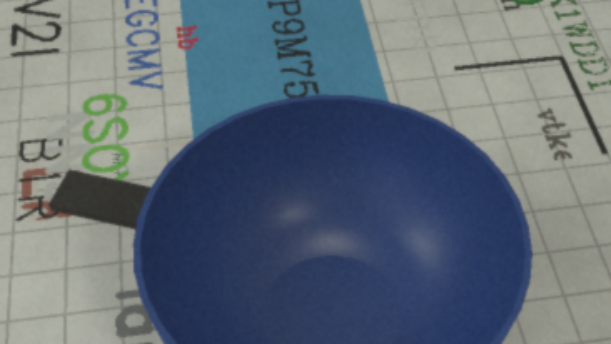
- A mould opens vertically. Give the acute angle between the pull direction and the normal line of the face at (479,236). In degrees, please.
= 61
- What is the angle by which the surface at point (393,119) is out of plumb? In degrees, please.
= 7
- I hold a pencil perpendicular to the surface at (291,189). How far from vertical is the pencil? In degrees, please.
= 49
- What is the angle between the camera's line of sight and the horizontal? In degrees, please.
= 49
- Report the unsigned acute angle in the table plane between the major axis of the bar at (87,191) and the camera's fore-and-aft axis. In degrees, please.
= 73
